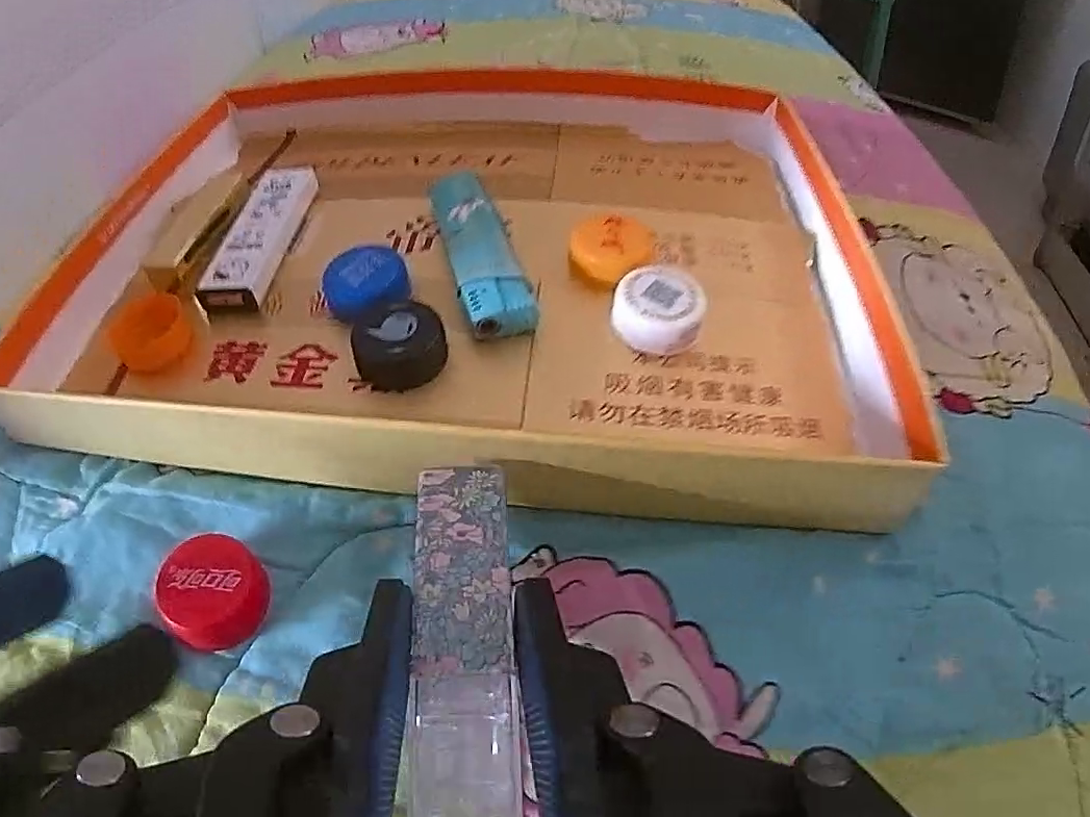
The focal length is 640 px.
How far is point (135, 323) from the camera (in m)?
0.216
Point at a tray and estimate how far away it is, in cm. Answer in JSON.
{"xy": [693, 503], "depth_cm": 15.2}
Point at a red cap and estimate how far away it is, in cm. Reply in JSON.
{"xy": [211, 591], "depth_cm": 14.9}
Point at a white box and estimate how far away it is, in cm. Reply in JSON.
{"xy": [258, 239], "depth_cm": 23.3}
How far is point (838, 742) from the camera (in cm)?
12.1
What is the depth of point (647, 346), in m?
0.194
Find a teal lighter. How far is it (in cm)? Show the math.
Pixel: (482, 269)
Endpoints: (449, 267), (512, 246)
Size in the image = sqrt((512 - 449)^2 + (267 - 246)^2) = 66 px
Real size: about 2.3 cm
Distance = focal length * real size / size in the image = 640 * 2.3 / 66 = 22.3 cm
